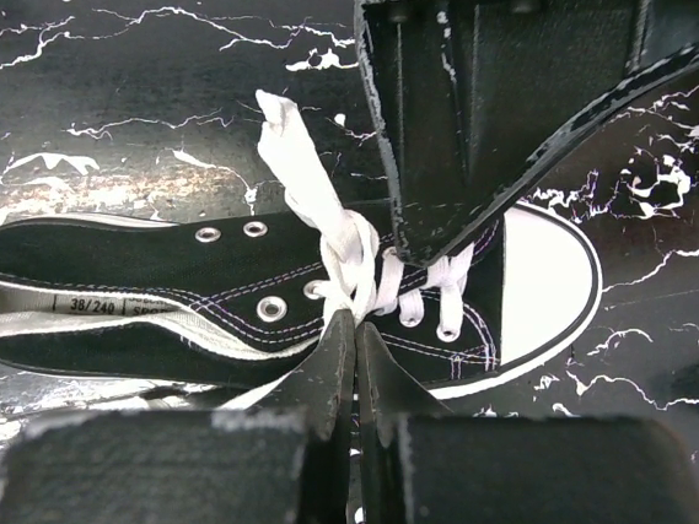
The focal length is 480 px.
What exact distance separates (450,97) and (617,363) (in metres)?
0.197

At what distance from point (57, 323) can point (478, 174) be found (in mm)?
134

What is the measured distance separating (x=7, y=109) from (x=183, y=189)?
80mm

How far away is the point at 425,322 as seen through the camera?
0.633 ft

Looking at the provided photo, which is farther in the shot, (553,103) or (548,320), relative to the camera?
(548,320)

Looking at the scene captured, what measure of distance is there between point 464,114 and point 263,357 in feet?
0.301

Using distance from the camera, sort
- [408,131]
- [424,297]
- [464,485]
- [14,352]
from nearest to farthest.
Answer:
[464,485]
[408,131]
[14,352]
[424,297]

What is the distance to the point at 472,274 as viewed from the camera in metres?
0.192

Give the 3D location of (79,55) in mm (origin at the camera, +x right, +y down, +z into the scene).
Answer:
(-121, -92, 217)

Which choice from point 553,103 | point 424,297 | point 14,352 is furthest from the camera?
point 424,297

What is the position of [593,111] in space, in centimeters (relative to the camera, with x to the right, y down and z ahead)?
(5.0, -3.1, 9.7)

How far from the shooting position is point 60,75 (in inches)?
8.44

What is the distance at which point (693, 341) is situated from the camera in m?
0.256

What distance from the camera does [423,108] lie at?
122 mm

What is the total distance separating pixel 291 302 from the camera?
0.521 feet

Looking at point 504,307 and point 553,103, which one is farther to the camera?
point 504,307

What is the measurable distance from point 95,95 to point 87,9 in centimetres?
4.1

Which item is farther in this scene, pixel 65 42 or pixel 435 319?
pixel 65 42

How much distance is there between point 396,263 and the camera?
0.567 feet

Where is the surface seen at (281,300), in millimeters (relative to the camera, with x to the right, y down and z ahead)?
(-22, 13, 158)

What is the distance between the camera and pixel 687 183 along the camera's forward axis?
0.269m

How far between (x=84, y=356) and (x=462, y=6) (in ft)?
0.496

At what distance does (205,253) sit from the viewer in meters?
0.171
